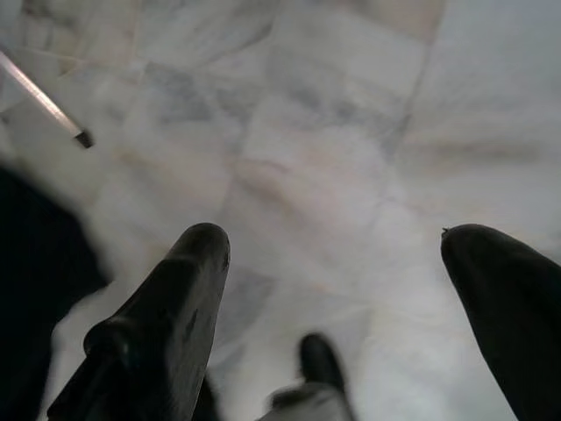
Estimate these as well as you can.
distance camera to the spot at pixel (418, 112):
611mm
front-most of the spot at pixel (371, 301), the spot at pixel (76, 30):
The spot at pixel (371, 301)
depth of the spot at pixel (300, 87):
661mm
